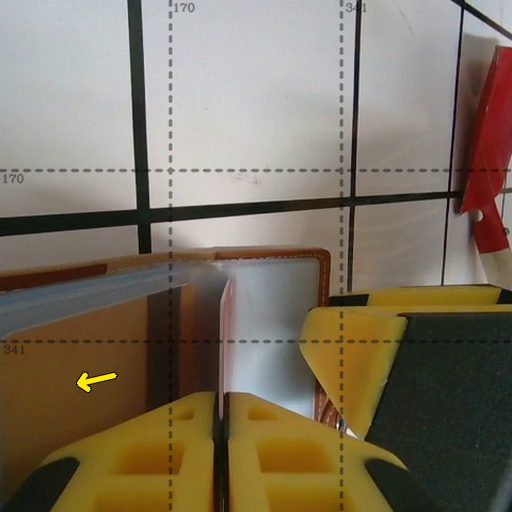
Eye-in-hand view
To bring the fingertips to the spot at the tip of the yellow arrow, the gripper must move 3.2 cm to the left, 0.5 cm up and 0.3 cm forward.
